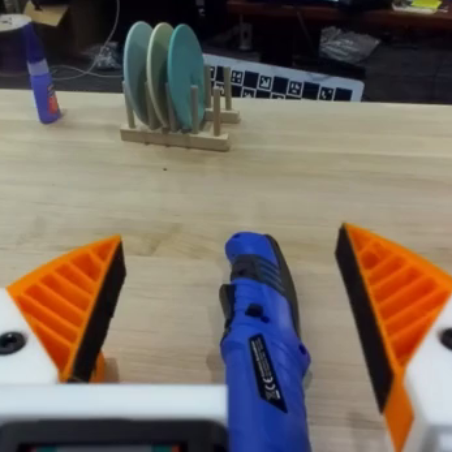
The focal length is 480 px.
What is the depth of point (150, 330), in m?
0.35
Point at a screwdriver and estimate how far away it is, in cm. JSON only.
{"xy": [261, 328], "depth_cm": 29.9}
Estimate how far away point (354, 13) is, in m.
1.31
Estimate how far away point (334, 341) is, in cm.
34.1
